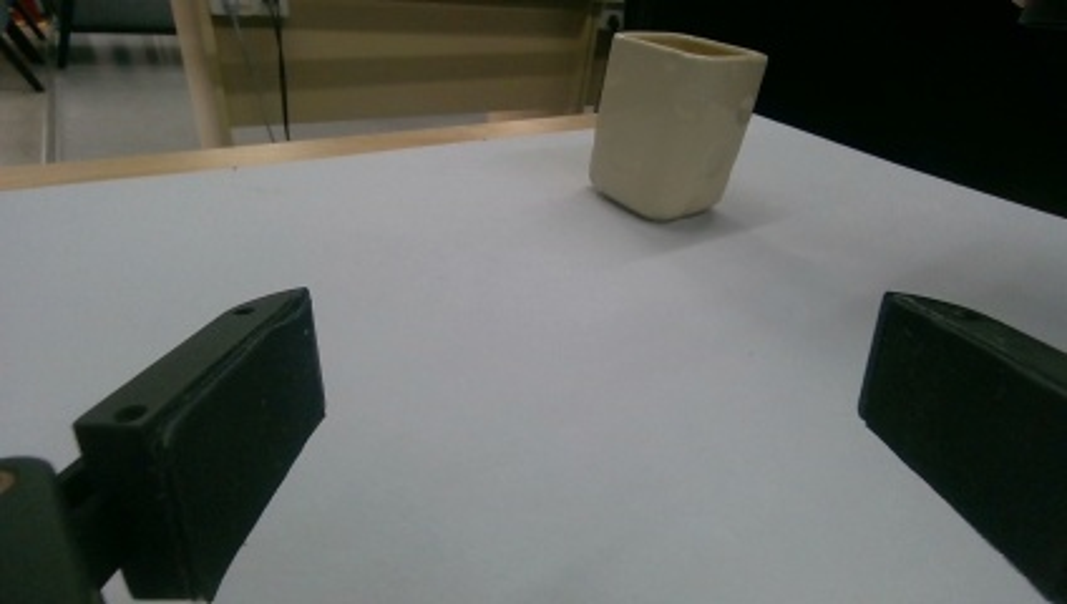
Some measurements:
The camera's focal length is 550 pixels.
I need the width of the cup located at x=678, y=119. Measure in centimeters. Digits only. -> 9.6
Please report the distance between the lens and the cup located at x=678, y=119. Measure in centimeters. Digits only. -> 33.3
